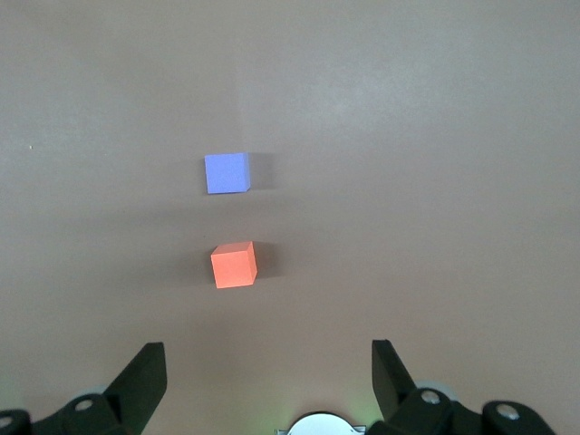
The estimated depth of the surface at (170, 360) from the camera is 698 mm.
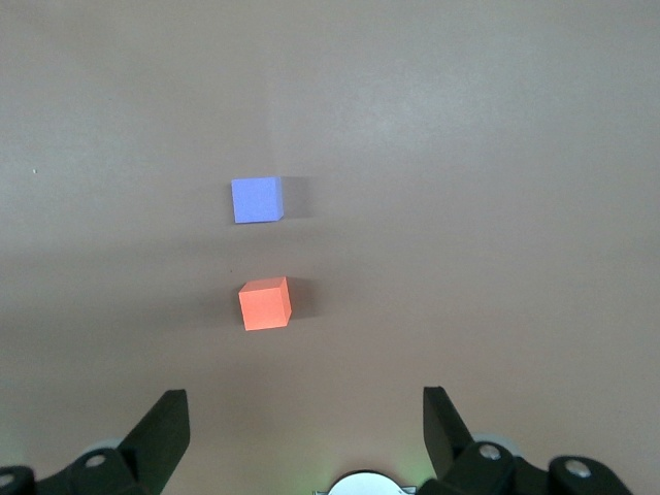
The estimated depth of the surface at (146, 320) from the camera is 663 mm.
